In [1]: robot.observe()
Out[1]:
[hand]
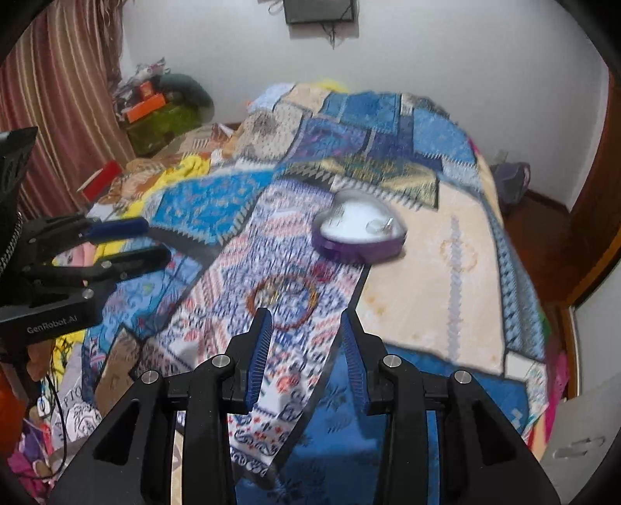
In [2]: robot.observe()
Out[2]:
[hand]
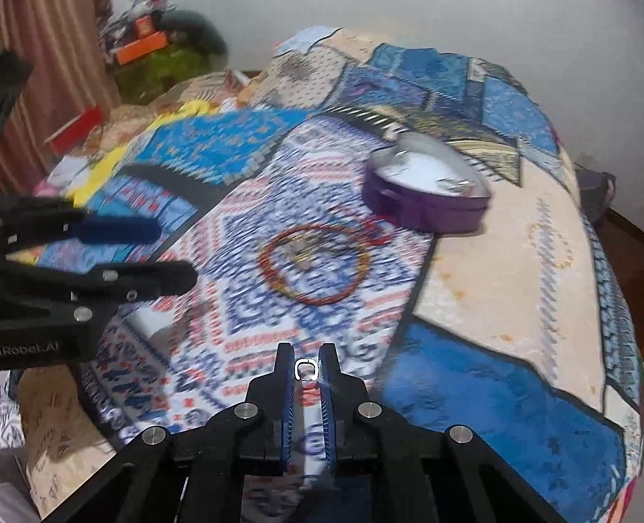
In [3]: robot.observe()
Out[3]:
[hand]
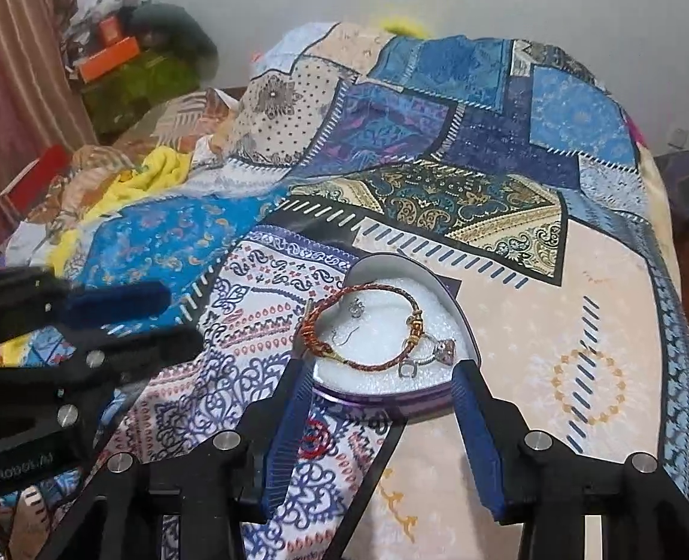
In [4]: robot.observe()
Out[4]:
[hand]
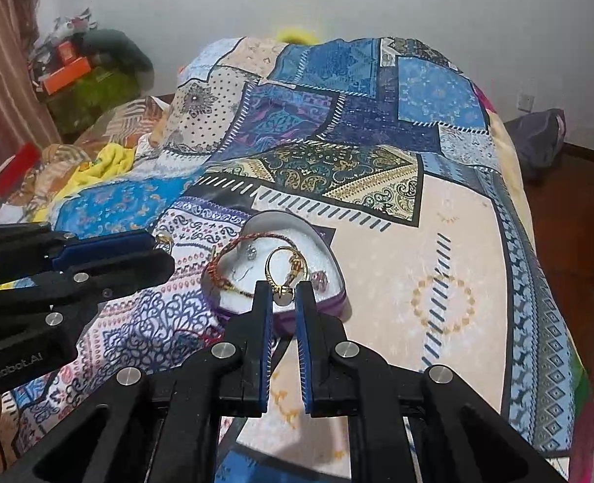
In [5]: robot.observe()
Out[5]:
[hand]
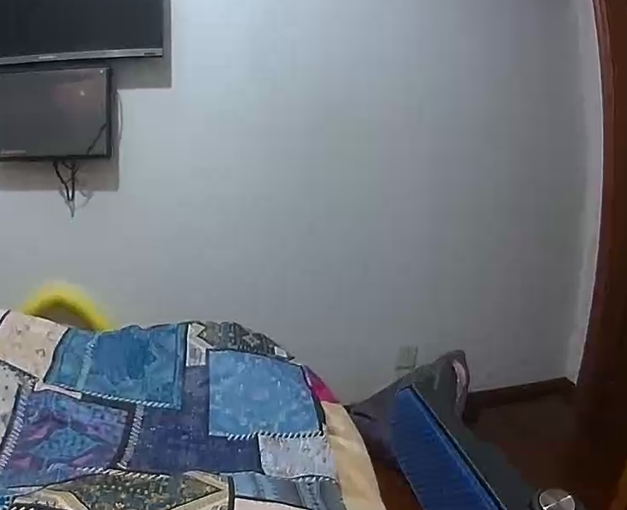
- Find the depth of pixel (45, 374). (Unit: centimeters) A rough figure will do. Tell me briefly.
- Maybe 86 centimetres.
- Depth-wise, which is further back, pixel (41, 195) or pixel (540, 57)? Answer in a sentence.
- Pixel (540, 57) is the more distant one.
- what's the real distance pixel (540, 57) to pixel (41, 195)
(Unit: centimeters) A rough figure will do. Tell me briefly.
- Best guess: 192 centimetres.
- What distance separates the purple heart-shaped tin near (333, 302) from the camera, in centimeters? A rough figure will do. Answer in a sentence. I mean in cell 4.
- The purple heart-shaped tin near (333, 302) sits about 20 centimetres away.
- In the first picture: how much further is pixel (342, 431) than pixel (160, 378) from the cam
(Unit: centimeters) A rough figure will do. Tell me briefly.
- 6 centimetres, approximately.
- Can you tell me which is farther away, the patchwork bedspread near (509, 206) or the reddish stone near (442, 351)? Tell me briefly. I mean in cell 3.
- Farther: the patchwork bedspread
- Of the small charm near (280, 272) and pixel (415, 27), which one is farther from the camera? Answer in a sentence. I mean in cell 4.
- Pixel (415, 27), it's more distant.
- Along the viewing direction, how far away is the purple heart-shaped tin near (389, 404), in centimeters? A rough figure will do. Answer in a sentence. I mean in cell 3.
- I'd estimate 18 centimetres.
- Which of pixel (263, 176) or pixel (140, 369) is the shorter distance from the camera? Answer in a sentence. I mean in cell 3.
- Pixel (140, 369) is closer.
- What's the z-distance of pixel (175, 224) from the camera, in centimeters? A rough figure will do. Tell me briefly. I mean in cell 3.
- About 33 centimetres.
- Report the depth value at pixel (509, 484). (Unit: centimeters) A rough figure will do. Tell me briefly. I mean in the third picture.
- Estimated at 6 centimetres.
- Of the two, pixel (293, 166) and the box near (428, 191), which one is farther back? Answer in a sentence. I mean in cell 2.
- It's pixel (293, 166).
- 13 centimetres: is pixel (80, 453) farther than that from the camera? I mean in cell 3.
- nope
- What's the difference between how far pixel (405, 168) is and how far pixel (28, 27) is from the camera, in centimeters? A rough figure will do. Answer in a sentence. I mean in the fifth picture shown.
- The gap is 45 centimetres.
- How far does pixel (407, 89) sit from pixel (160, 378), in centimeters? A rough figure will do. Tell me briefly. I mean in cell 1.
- Looks like 158 centimetres.
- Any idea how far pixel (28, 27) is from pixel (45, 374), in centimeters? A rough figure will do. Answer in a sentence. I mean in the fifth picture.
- The distance is about 112 centimetres.
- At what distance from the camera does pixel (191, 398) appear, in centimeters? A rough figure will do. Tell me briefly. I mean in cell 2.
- Around 11 centimetres.
